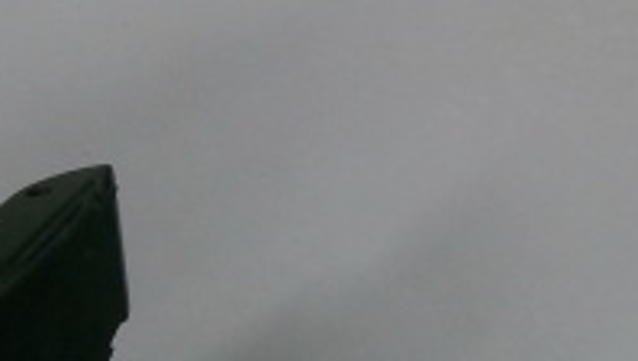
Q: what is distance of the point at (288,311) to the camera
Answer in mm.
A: 144 mm
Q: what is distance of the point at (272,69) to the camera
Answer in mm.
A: 180 mm
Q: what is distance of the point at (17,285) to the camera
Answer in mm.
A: 70 mm
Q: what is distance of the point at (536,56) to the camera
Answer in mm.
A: 191 mm
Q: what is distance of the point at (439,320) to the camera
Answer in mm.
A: 145 mm
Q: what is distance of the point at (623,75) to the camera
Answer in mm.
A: 189 mm
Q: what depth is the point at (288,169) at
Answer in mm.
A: 164 mm
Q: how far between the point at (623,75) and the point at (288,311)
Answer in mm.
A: 115 mm
